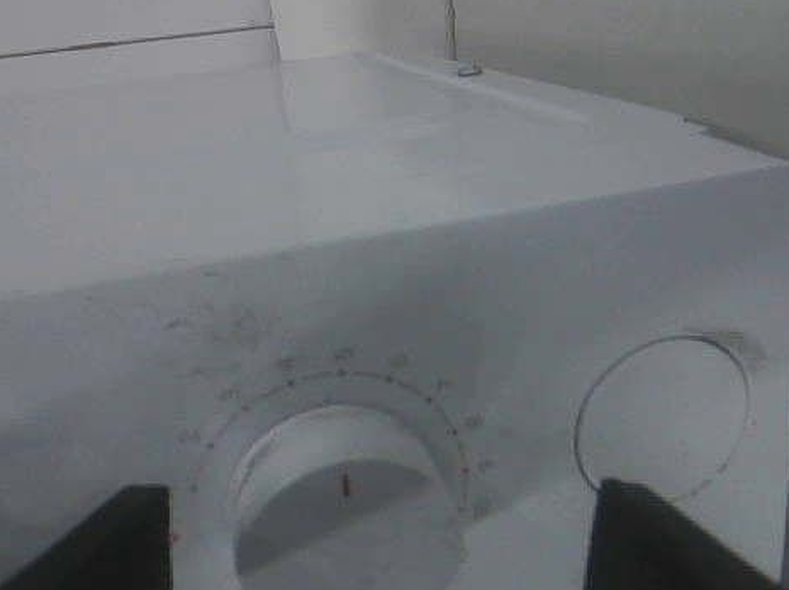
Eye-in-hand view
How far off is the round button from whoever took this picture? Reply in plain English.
15.7 cm from the camera.
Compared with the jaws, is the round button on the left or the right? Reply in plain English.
Going by the photo, right.
